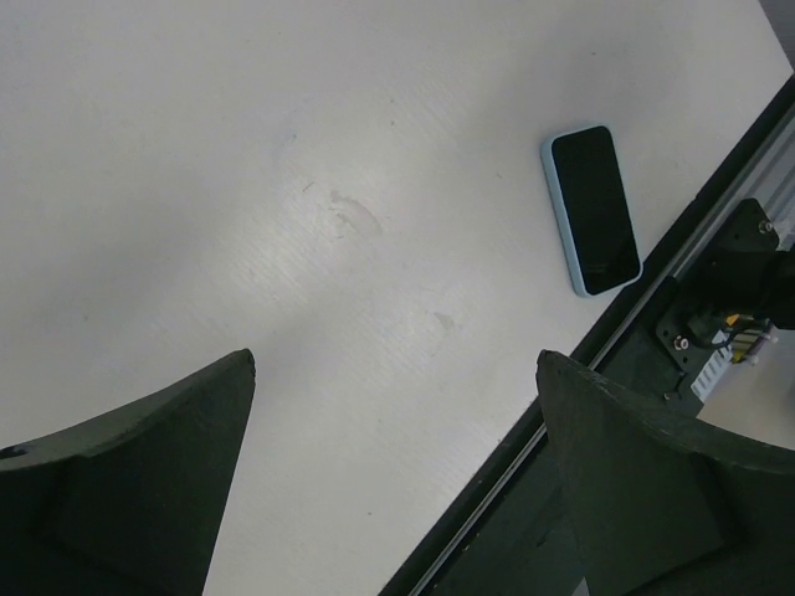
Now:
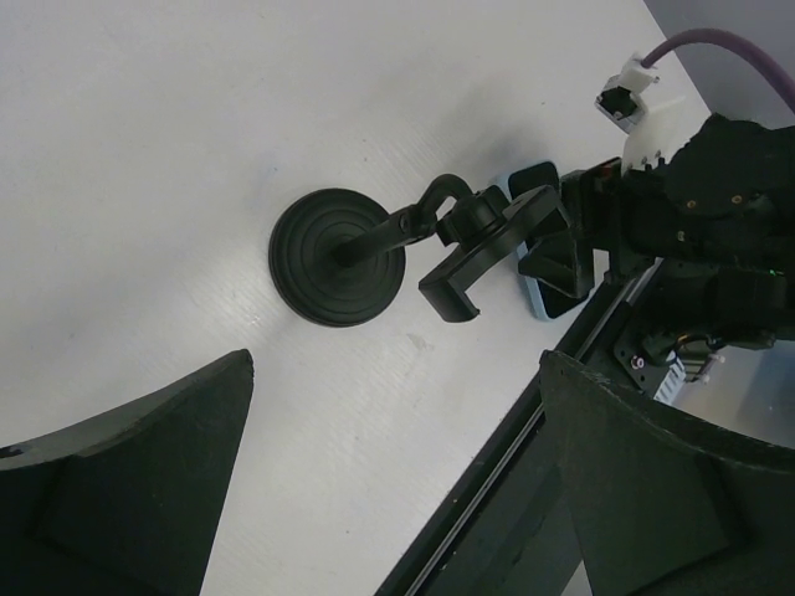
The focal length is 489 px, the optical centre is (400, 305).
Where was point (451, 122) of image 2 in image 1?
[489, 77]
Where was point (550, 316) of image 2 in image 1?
[590, 292]
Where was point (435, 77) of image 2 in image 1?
[472, 25]
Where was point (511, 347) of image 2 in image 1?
[545, 326]
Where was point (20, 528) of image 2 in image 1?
on the gripper
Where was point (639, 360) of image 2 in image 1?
[683, 341]
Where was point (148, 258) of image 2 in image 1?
[160, 235]
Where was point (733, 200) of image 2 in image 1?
moved
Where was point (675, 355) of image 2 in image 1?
[722, 335]
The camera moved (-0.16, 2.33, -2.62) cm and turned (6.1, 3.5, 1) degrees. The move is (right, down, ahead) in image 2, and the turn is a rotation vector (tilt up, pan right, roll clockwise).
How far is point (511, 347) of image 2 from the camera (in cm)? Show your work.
Same point in image 1: (545, 326)
Lens distortion: small
With the camera's turn undone = (545, 326) rotated by (-6.1, -3.5, -1) degrees = (515, 376)
Shift in y = 376 - 347 = 29 px
Pixels from centre = 376 - 305 = 71 px
Depth = (focal length × move down - pixels from centre × move ahead) / shift = (489 × 2.33 - 71 × (-2.62)) / 29 = (1139.37 - (-186.02)) / 29 = 1325.39 / 29 = 45.7 cm
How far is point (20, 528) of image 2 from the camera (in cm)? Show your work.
Same point in image 1: it moves with the camera, so can't triangulate
Estimated depth ≈ 6.1 cm
